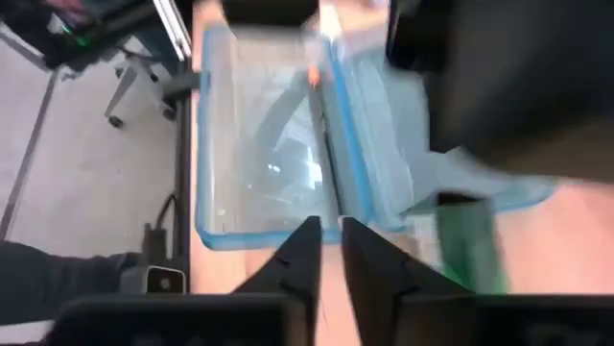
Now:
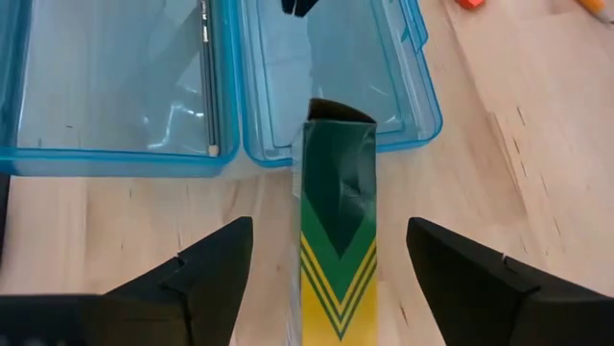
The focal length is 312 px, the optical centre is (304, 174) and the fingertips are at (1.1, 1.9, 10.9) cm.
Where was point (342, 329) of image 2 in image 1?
out of view
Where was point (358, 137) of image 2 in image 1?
[479, 211]
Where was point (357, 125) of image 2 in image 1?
[475, 203]
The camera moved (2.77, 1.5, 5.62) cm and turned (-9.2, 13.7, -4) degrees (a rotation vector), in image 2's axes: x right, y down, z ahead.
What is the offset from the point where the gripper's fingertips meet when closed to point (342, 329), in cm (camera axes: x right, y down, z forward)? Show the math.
Match in image 1: out of view, so can't triangulate
Estimated depth ≈ 9.8 cm
Right of the camera = (x - centre x) * depth / focal length = (342 - 304) * 9.8 / 312 = 1.2 cm
Down from the camera = (y - centre y) * depth / focal length = (329 - 174) * 9.8 / 312 = 4.9 cm
From the fingertips = (right, down, depth) - fingertips = (1.2, 4.9, 9.8) - (1.1, 1.9, 10.9) = (0.1, 3.0, -1.1) cm
Between the fingers? no
